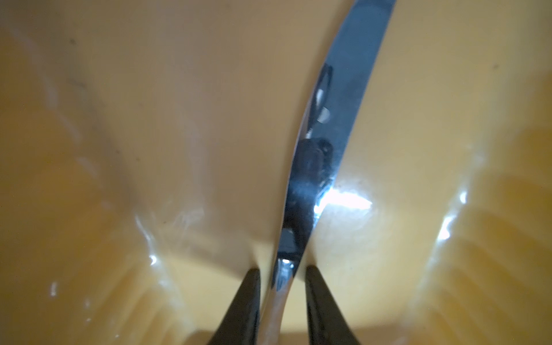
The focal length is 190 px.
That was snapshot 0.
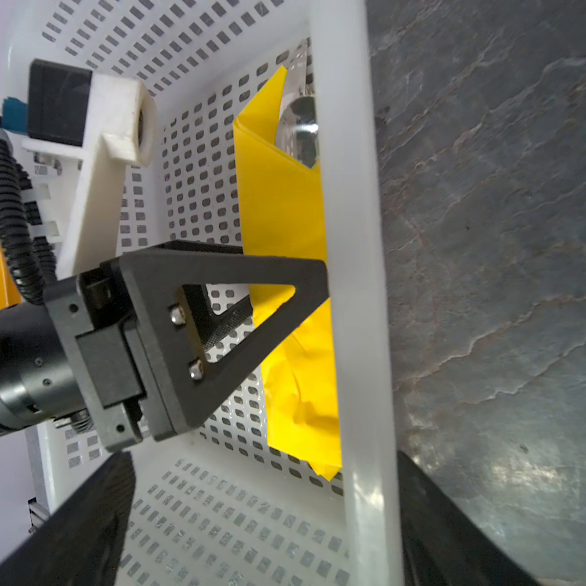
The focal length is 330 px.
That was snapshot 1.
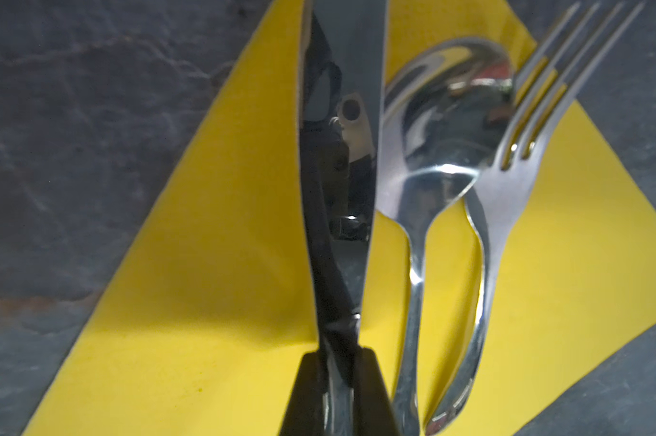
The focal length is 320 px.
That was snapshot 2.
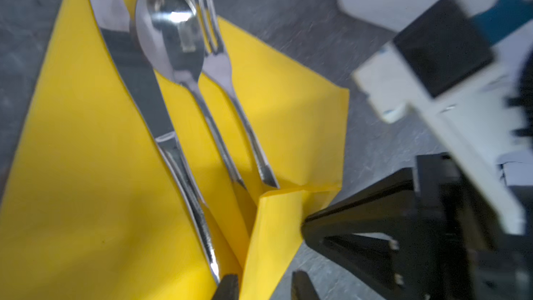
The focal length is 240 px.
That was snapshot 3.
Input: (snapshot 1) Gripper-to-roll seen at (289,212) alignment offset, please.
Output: Right 1.9 cm; up 4.1 cm
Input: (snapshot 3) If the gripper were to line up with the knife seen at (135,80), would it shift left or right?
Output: Left
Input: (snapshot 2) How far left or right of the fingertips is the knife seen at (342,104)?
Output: Right 0.4 cm
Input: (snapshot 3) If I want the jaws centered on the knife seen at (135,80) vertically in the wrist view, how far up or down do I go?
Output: Up 6.2 cm
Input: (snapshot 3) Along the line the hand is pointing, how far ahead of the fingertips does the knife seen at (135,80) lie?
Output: 6.4 cm
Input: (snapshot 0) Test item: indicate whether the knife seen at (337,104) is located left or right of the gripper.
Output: Right
